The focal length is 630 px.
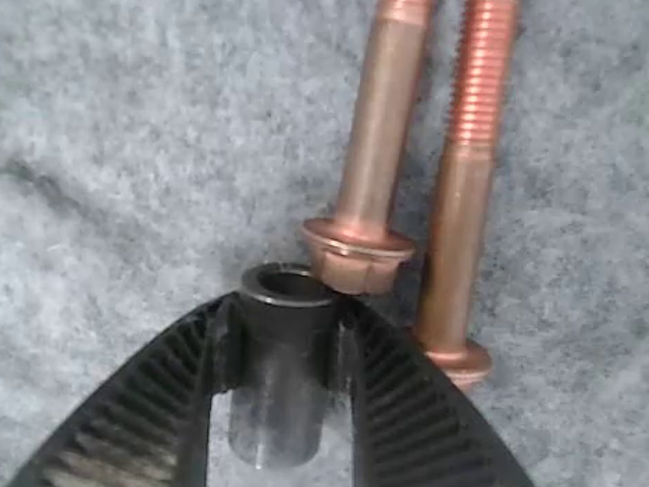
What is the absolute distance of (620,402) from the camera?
14.3 centimetres

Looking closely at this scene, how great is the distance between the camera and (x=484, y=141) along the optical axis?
0.387 ft

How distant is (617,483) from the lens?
5.93 inches

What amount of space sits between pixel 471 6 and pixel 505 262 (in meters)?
0.053

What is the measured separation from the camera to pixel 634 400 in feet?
0.474

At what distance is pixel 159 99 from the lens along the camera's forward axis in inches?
4.79

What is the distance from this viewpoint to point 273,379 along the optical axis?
0.393 ft

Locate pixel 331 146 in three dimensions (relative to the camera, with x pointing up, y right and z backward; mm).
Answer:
(20, 1, -128)

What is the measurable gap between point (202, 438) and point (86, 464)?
0.018 metres

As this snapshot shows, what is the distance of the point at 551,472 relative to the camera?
0.149 meters

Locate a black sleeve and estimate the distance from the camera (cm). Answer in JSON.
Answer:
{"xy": [282, 395], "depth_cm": 12.1}

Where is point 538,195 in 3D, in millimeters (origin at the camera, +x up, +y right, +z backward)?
(10, 44, -132)

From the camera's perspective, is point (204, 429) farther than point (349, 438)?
No

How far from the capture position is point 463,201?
116 mm

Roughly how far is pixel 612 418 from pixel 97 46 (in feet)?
0.445

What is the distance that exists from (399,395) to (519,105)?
0.207 ft
